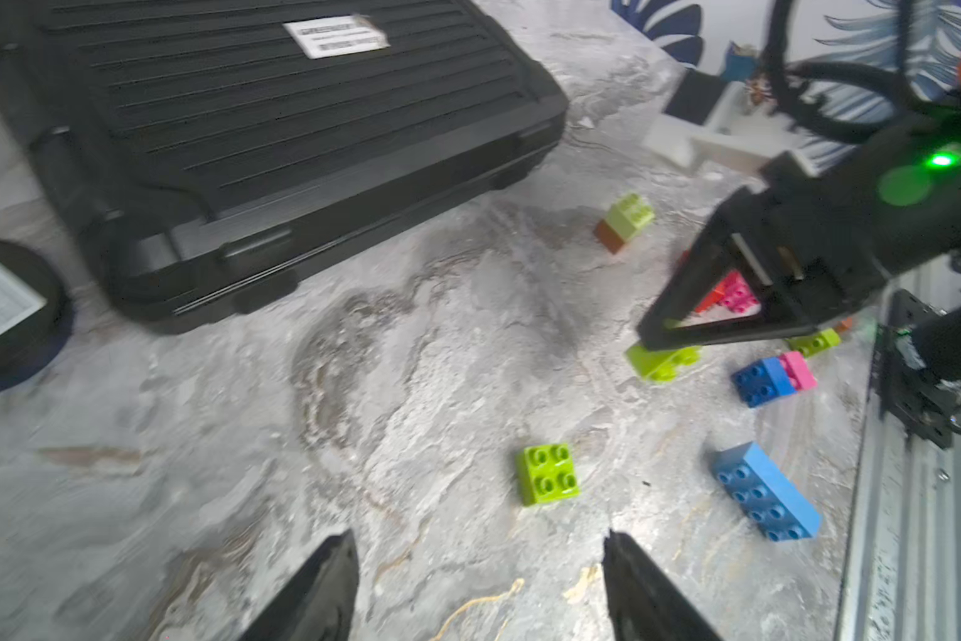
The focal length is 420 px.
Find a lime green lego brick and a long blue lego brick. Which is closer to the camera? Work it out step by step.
Lime green lego brick: pixel (542, 462), depth ≈ 26.3 cm
Long blue lego brick: pixel (764, 491), depth ≈ 29.3 cm
Compare the depths: 26.3 < 29.3
Answer: lime green lego brick
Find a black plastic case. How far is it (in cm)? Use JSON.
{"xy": [228, 161], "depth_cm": 22.8}
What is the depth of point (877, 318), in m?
0.483
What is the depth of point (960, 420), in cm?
41.8
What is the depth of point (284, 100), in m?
0.260
